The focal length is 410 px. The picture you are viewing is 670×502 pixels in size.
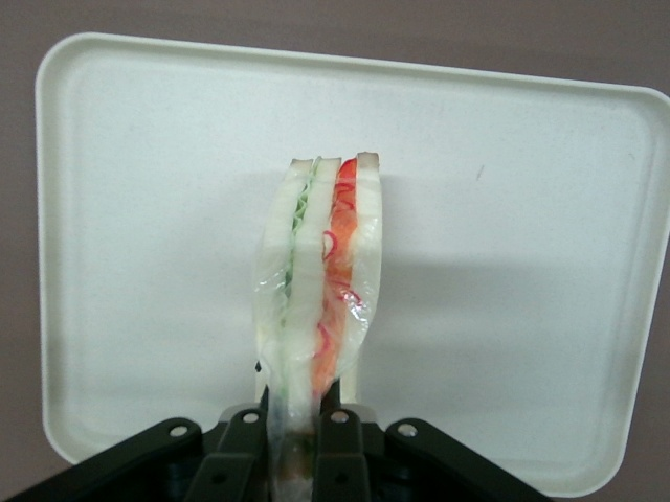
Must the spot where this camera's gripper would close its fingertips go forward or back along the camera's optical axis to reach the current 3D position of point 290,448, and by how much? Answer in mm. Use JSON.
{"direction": "back", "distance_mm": 30}

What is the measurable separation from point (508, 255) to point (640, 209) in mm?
87

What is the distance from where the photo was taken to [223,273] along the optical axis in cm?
25.3

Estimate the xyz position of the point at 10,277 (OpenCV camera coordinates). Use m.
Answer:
(-0.204, 0.013, 0.252)

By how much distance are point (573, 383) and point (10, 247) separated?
1.214ft

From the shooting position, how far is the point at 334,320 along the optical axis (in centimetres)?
15.9

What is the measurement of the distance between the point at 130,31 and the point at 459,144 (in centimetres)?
20.2

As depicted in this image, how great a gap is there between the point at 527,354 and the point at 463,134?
0.147m

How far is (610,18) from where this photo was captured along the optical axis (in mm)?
236

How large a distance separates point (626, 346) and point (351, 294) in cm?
21.5

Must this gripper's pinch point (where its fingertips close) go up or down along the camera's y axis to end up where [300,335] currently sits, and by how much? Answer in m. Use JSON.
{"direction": "up", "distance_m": 0.022}

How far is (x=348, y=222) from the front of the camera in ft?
0.591

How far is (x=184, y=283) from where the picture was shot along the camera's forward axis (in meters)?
0.253

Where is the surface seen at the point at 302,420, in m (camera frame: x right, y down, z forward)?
(-0.012, 0.056, 0.138)

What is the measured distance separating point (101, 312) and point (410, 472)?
22.8 centimetres

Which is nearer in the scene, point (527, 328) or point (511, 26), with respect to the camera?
point (511, 26)

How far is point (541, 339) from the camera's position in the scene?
26.3cm

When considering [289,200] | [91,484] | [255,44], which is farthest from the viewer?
[255,44]

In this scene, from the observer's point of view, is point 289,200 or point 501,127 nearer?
point 289,200

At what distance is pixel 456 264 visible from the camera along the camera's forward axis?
255 millimetres

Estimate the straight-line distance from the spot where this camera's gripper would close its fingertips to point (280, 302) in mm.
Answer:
36

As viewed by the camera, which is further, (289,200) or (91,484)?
(289,200)

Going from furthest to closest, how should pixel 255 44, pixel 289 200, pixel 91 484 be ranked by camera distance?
pixel 255 44
pixel 289 200
pixel 91 484

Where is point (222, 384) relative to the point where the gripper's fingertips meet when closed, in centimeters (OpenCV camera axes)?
(-6.3, 3.1, 10.0)

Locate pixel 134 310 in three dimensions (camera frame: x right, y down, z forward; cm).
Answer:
(-12.8, 3.4, 25.5)

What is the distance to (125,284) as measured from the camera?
25.3 cm

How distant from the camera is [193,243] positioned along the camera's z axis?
25.0cm
